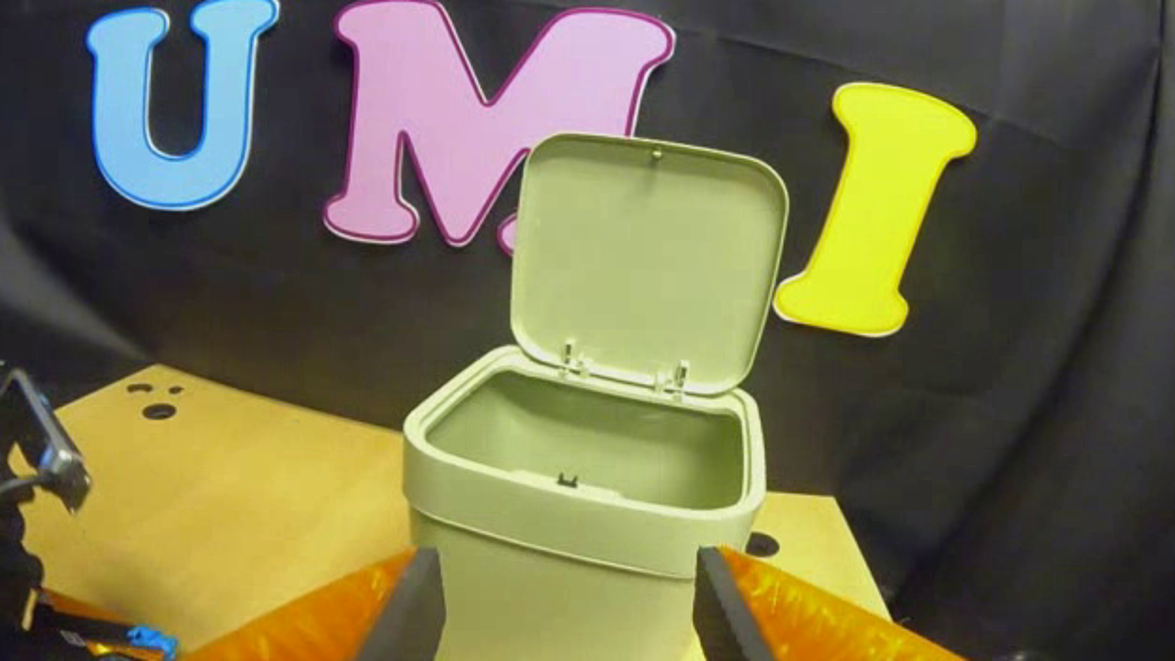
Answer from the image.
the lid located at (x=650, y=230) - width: 186 millimetres
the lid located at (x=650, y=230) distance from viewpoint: 413 millimetres
